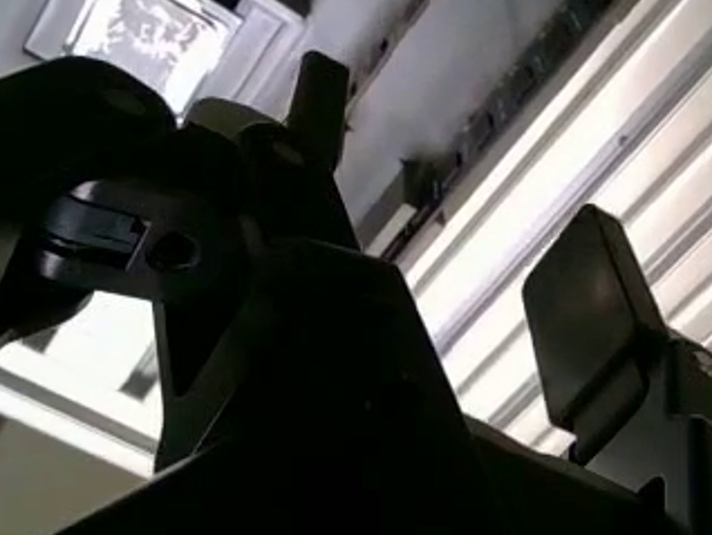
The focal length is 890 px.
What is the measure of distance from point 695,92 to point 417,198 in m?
0.088

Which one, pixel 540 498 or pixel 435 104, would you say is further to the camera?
pixel 435 104

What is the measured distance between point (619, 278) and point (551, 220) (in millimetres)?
149

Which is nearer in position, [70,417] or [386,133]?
[386,133]

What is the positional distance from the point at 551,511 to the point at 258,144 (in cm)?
6.0

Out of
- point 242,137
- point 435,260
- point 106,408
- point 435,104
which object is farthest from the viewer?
point 106,408

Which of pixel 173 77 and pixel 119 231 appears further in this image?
pixel 173 77

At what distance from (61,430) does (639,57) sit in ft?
0.802

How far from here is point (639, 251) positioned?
28.5cm

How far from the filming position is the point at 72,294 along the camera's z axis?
10.0cm

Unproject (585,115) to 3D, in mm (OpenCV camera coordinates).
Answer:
(69, -45, 258)

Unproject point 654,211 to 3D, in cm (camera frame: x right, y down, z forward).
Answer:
(9.5, -1.8, 27.6)

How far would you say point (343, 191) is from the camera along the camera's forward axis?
0.887 ft

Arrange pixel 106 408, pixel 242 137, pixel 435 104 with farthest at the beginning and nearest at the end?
pixel 106 408, pixel 435 104, pixel 242 137

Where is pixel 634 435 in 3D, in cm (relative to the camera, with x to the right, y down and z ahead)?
(3.5, 2.1, 11.1)

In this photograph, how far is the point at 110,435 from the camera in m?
0.344

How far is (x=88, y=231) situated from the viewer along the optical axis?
98 millimetres

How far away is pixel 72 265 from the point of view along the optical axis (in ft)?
0.324

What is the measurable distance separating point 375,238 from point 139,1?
3.60 inches

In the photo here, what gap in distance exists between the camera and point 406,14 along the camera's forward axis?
238 millimetres

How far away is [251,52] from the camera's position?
0.776ft

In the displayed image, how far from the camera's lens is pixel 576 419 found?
0.426ft

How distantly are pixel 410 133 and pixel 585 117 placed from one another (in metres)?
0.053
